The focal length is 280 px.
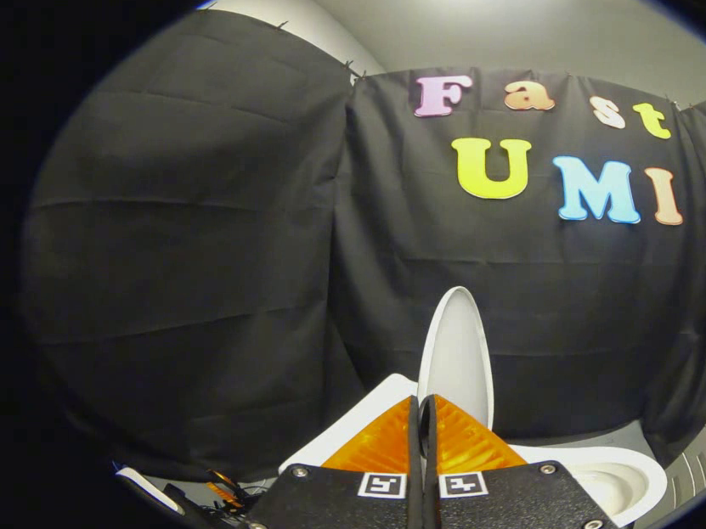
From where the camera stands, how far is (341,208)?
3.698 ft

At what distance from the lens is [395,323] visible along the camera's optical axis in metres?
1.047

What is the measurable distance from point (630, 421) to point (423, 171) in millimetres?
1656

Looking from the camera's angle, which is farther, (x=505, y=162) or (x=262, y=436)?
(x=505, y=162)

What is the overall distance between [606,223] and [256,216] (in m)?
1.219

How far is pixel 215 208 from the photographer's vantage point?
707 mm

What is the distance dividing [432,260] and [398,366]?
1.663ft

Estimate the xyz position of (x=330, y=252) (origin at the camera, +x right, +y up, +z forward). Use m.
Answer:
(-0.094, 0.055, 1.119)

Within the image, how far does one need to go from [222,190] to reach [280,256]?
0.320 m

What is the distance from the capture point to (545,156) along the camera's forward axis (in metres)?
0.817

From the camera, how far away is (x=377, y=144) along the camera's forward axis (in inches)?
42.75

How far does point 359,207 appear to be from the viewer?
1.115m

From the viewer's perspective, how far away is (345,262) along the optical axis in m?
1.110

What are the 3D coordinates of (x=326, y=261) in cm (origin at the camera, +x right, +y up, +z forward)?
(-10.6, 1.2, 110.2)

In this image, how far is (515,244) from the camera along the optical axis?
870mm

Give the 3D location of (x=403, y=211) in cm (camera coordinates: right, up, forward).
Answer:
(18.6, 23.9, 105.0)

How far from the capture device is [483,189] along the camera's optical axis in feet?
3.065

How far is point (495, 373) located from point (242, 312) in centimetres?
91.7

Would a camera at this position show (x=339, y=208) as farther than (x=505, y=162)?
Yes

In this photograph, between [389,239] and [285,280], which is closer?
[285,280]

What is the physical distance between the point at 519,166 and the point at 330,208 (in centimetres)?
77.4
